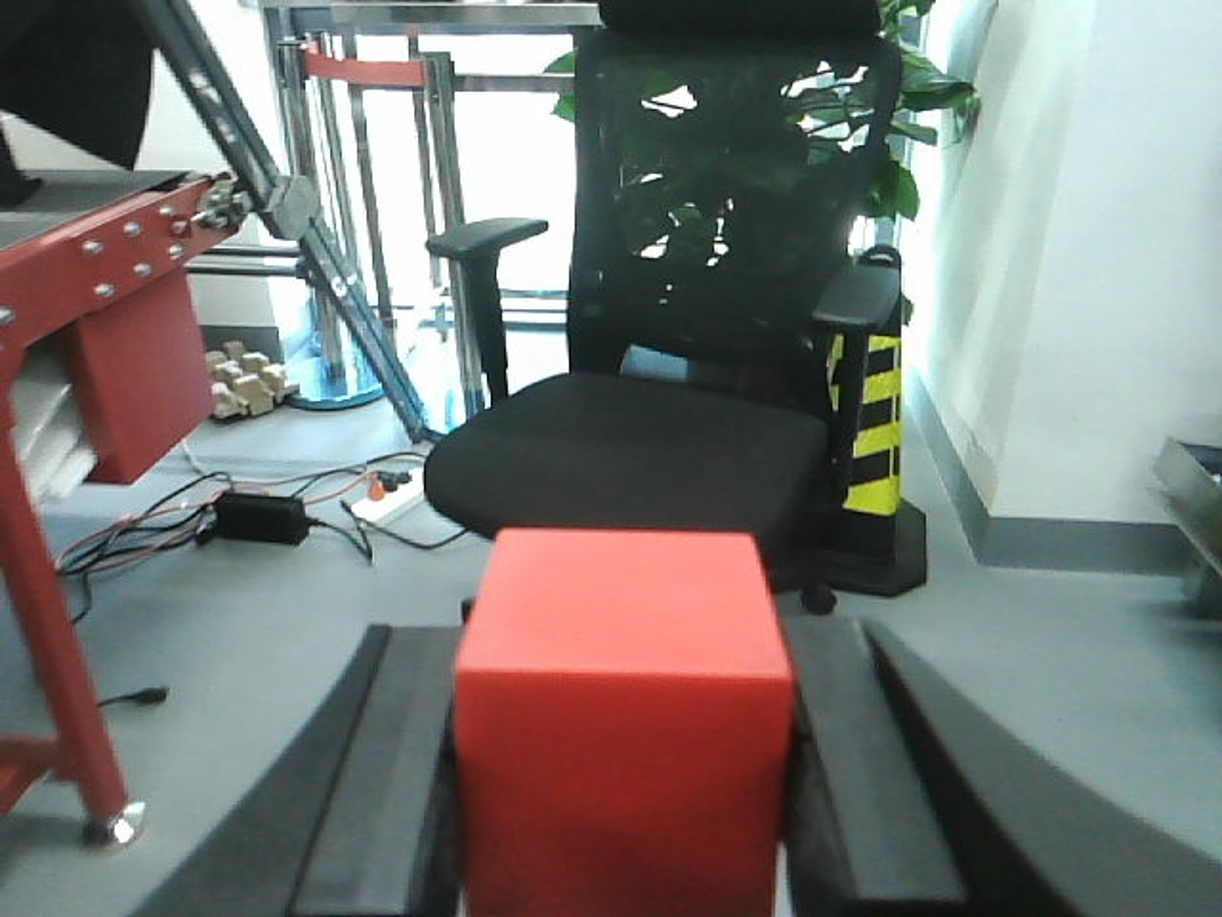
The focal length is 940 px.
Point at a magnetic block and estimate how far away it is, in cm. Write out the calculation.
Pixel: (625, 682)
Endpoints: (455, 723), (791, 723)
Apparent size = 791 − 455 = 336 px
Real size ≈ 2.9 cm
Depth = focal length × real size ÷ apparent size = 940 × 2.9 ÷ 336 = 8.1 cm
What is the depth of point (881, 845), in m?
0.072
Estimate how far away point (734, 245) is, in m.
1.392
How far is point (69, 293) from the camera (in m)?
1.110
